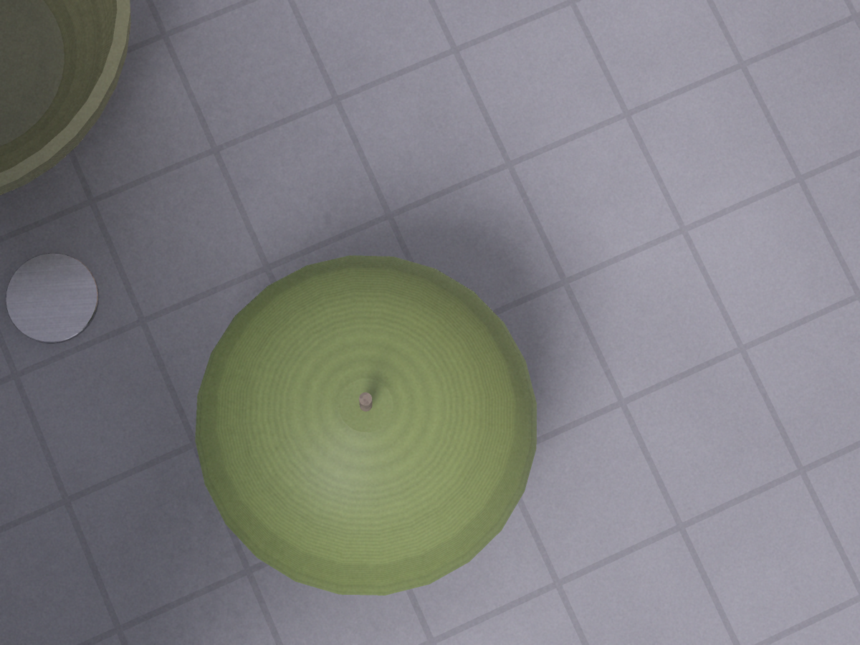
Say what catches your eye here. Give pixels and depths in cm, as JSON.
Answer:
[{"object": "coin", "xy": [52, 298], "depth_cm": 35.6}]

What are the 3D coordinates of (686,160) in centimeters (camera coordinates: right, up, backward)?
(6.6, 4.2, -37.0)

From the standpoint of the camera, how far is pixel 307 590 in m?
0.348

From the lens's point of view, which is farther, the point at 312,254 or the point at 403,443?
the point at 312,254

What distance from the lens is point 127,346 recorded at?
1.170ft

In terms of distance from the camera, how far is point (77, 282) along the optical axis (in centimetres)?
35.7

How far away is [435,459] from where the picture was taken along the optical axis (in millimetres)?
288

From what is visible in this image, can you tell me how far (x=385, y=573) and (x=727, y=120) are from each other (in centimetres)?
15.4

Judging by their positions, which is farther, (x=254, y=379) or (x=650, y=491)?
(x=650, y=491)

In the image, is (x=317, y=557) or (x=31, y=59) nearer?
(x=317, y=557)

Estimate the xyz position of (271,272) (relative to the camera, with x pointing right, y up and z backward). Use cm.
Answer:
(-4.0, 1.2, -36.1)

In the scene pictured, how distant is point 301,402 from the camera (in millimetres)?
288

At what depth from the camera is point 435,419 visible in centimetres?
28.8

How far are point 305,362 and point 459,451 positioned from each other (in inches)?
1.41

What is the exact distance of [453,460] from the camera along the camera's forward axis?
0.951 feet

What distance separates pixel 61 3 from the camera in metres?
0.365

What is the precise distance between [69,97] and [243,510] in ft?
0.407

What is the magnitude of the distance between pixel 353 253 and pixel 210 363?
0.065 meters
